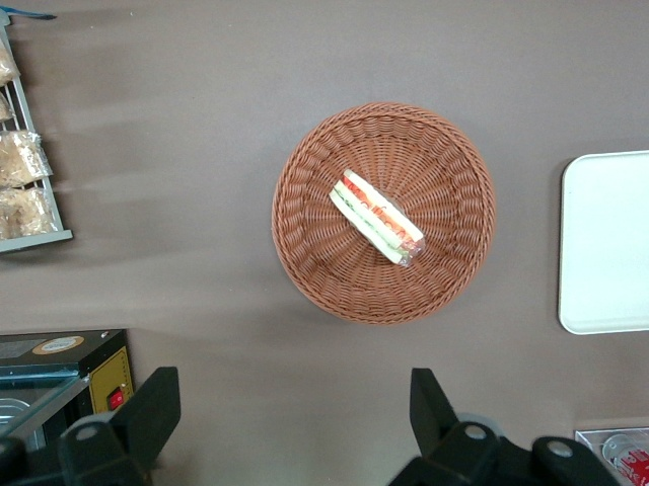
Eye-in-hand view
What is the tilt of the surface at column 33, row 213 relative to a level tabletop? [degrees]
8

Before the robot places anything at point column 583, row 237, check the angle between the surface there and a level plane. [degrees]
0

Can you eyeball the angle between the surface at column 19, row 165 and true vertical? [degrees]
86

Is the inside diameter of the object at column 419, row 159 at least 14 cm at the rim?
yes

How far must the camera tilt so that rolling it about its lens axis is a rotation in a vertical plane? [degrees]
81

